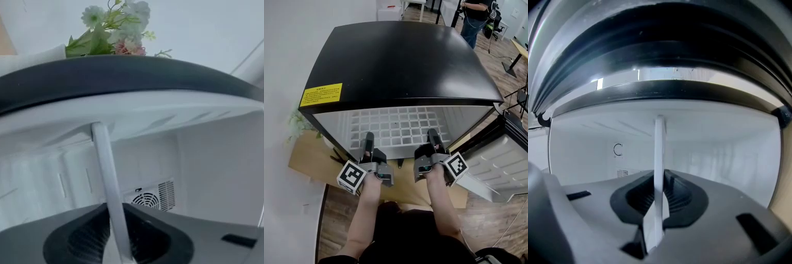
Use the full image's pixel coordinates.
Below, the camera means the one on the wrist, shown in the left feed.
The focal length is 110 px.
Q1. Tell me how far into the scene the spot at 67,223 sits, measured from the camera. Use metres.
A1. ~0.052 metres

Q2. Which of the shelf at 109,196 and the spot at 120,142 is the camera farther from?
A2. the spot at 120,142

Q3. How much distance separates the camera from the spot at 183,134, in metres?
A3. ~0.293 metres

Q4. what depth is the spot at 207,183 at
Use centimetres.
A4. ~24.8 centimetres

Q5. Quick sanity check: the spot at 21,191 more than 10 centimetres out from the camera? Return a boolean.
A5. true

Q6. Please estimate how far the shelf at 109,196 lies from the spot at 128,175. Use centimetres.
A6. ~17.4 centimetres

